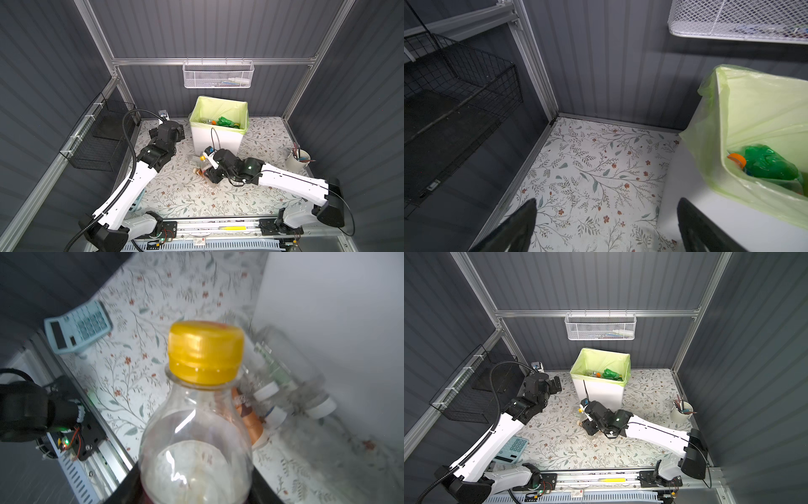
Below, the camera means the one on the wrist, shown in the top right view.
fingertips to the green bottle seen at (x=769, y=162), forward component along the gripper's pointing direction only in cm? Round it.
15 cm
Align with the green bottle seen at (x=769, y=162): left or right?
right
